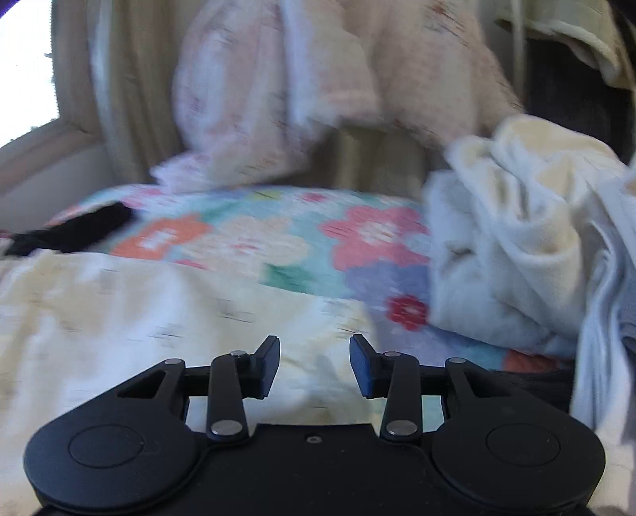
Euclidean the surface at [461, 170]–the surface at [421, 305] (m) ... 0.14
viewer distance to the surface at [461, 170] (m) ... 0.25
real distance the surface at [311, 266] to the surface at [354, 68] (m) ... 0.34
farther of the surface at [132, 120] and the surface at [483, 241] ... surface at [132, 120]
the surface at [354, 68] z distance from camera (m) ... 0.39
